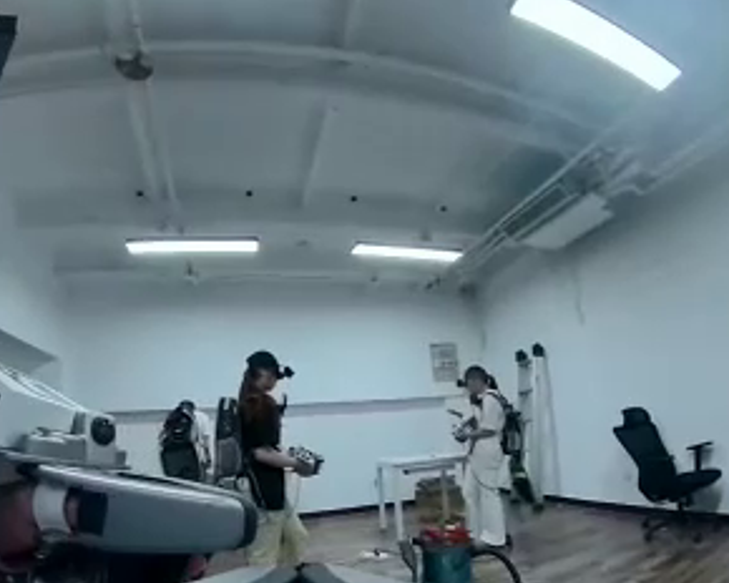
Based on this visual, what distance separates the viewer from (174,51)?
2.170m

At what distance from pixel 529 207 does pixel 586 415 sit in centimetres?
222.7

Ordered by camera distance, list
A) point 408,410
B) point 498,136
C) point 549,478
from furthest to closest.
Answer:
point 408,410, point 549,478, point 498,136

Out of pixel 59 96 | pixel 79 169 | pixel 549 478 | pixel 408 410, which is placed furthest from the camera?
pixel 408 410

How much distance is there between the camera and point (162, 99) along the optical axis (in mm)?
2507

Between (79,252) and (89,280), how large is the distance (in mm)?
419

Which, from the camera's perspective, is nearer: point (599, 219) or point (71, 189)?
point (71, 189)

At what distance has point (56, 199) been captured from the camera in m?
3.012

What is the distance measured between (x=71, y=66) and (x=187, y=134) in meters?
1.016

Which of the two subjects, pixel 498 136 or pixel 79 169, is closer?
pixel 79 169

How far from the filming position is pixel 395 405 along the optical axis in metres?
4.740

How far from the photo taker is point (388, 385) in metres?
4.791

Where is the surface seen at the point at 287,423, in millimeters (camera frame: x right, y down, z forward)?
(-894, 1543, 4224)

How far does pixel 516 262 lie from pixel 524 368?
4.508 feet

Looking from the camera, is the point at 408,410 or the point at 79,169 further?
the point at 408,410

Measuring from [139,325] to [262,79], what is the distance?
3111mm

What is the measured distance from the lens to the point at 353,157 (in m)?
3.500

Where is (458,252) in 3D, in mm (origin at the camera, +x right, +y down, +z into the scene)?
(1007, -431, 4175)

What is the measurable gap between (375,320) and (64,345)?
392.7 centimetres

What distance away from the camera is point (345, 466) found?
13.971 feet

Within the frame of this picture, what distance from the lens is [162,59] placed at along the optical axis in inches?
86.28

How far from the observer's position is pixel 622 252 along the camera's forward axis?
3591 millimetres

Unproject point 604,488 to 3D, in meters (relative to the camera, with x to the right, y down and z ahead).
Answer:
(2.573, 1.875, 3.326)
